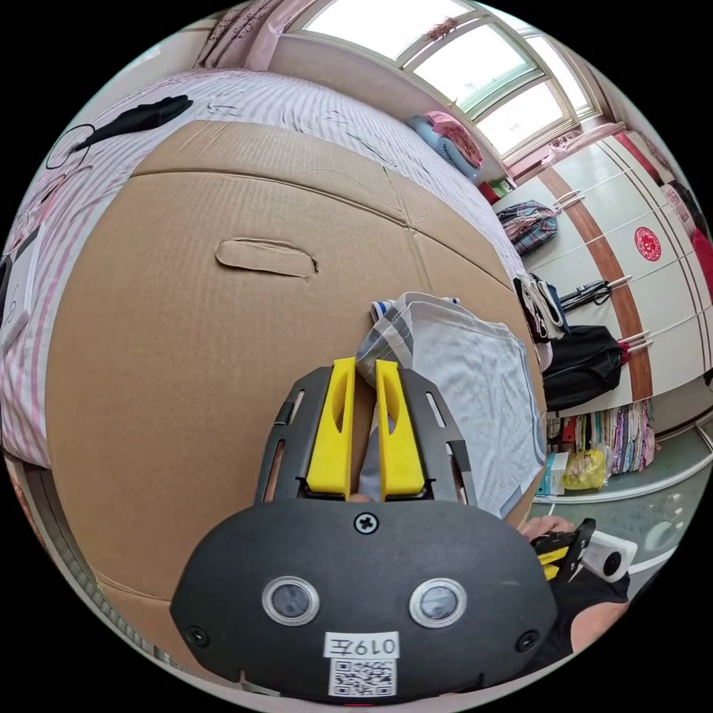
From this vantage point, how far off is the spot at pixel (235, 338) in centimeters? A rough figure will do. Leave out the unit.
19
How far off is the spot at pixel (242, 237) from whoever took this picture in centimeters? A rough figure will do. Leave out the unit.
22
The spot at pixel (177, 332) closer than the spot at pixel (457, 327)? Return a boolean.
true
What's the distance from my viewpoint to the spot at pixel (241, 391) in centimeters? A rough figure will do. Leave out the unit.
18
From this vantage point, how far off is the spot at pixel (201, 331) in centimeters? A rough figure will do. Leave out the unit.
17
